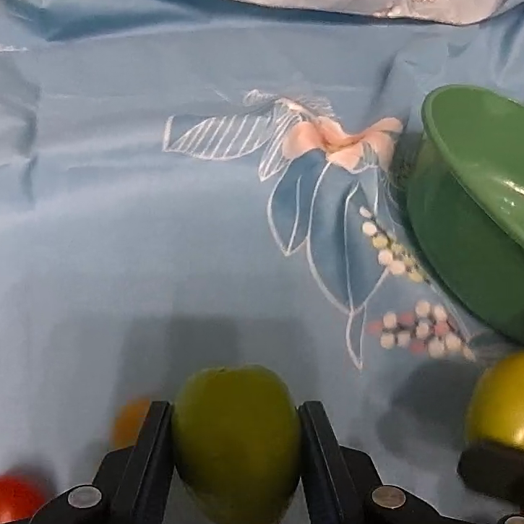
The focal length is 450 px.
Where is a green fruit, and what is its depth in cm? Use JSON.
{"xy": [235, 418], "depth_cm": 9.9}
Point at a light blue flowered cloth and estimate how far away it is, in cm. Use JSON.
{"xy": [27, 194], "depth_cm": 23.8}
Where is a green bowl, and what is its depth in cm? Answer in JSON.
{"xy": [504, 190], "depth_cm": 31.6}
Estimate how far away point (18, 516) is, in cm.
13.3
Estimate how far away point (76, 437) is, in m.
0.175
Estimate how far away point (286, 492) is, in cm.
9.8
